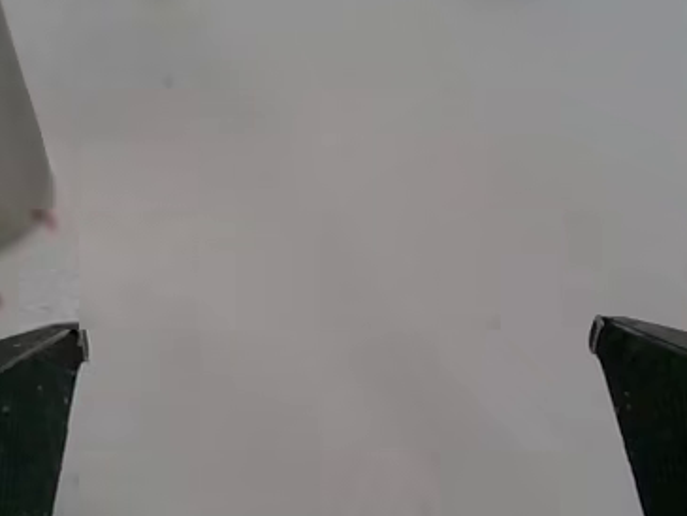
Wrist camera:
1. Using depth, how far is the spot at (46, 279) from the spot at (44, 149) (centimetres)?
~4 centimetres
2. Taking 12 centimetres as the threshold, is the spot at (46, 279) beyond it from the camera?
Yes
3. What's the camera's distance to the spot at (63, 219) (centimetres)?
Maybe 23 centimetres.
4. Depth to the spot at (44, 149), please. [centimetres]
Estimated at 22 centimetres.
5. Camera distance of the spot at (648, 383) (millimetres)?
The depth is 90 millimetres.
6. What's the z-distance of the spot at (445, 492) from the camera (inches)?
It's roughly 7 inches from the lens.
